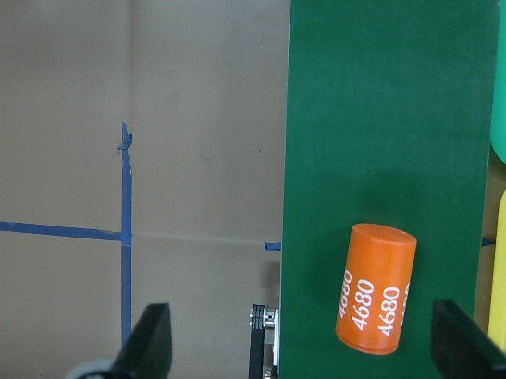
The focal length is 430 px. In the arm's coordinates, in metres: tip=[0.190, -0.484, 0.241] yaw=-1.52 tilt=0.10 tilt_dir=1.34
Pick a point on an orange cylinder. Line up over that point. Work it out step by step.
Orange cylinder: at (377, 275)
Going straight down, the gripper lands at: (304, 218)
Offset right in the picture: about 0.050 m
Offset up in the picture: about -0.032 m
Picture right, in the arm's axes = (cos(yaw), sin(yaw)) = (cos(-1.52), sin(-1.52)) = (0.051, -0.999)
Picture up, in the arm's axes = (-sin(yaw), cos(yaw)) = (0.999, 0.051)
Move = offset right * picture right + offset up * picture up = 0.050 * (0.051, -0.999) + (-0.032) * (0.999, 0.051) = (-0.029, -0.052) m
Target = tip + move = (0.190, -0.484) + (-0.029, -0.052) = (0.161, -0.536) m
Distance to move = sqrt((-0.029)^2 + (-0.052)^2) = 0.060 m
Lined up already (within 0.02 m)? 0.060 >= 0.02, so no
